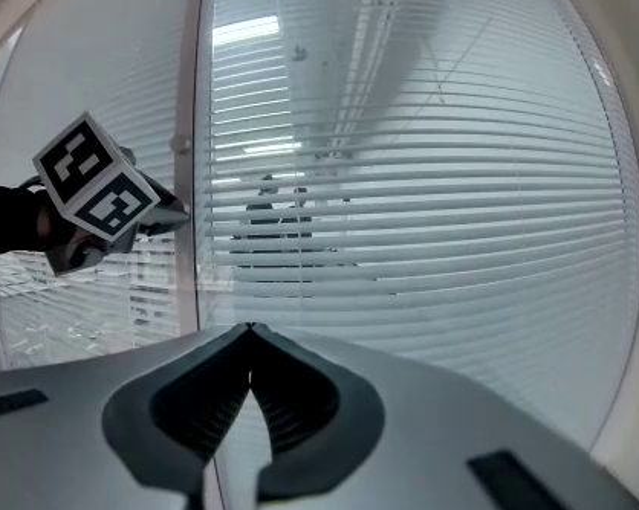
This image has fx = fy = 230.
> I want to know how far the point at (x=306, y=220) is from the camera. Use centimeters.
Measured from the camera, the point at (x=306, y=220) is 32.5 centimetres away.
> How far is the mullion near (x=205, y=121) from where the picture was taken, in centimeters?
The depth at the mullion near (x=205, y=121) is 29.5 centimetres.
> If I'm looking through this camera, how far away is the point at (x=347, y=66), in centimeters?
The camera sees the point at (x=347, y=66) at a depth of 29.8 centimetres.
